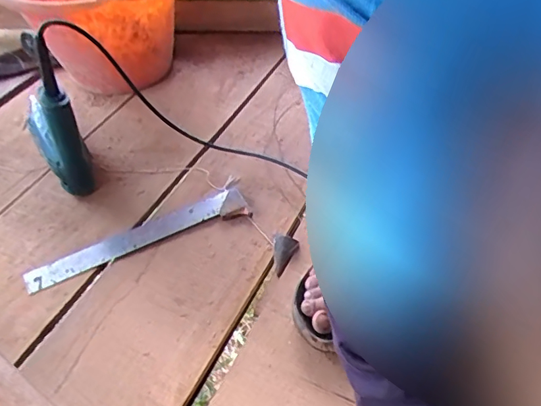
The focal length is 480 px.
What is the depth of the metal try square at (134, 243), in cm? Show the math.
Edge pixels: (23, 281), (244, 198)
Real span: about 32.0 cm
Span in the image = sqrt((244 - 23)^2 + (281 - 198)^2) = 236 px
Distance from the camera = focal length * real span / span in the image = 480 * 32.0 / 236 = 65.1 cm
